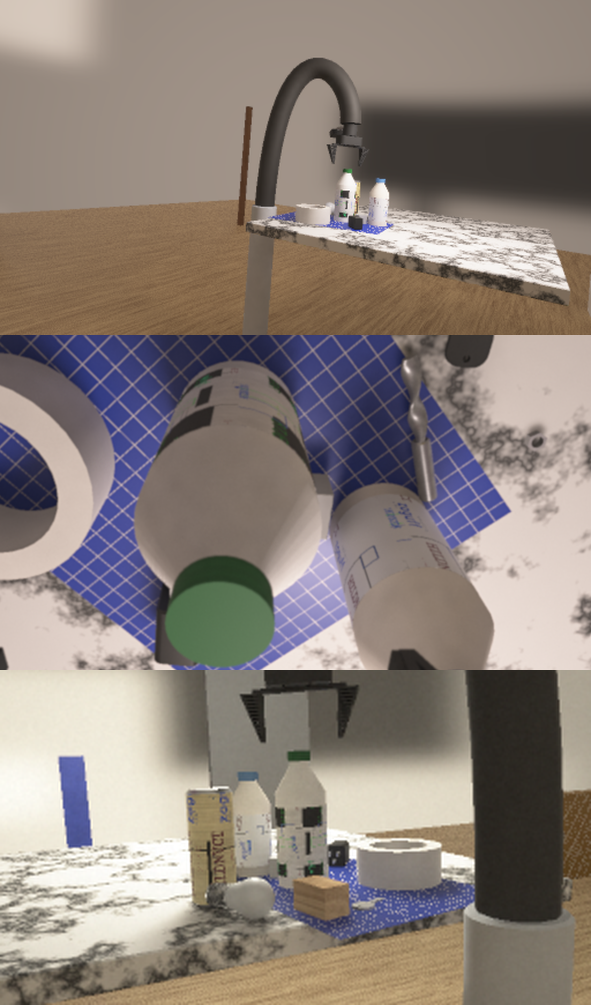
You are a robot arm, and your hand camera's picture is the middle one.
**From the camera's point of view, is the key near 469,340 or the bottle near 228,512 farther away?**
The key is further away.

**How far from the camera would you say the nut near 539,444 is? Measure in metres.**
0.315 m or so.

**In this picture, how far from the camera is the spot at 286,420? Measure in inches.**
Around 8.8 in.

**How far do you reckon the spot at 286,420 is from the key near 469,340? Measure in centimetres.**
About 12.2 cm.

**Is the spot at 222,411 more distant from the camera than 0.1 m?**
yes

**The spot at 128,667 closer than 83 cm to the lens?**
yes

